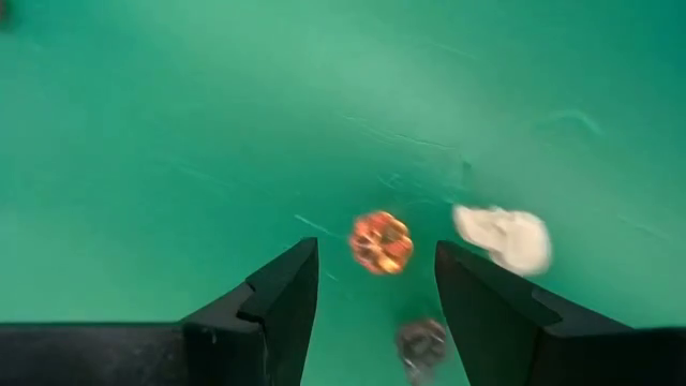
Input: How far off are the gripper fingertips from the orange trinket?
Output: 3.1 centimetres
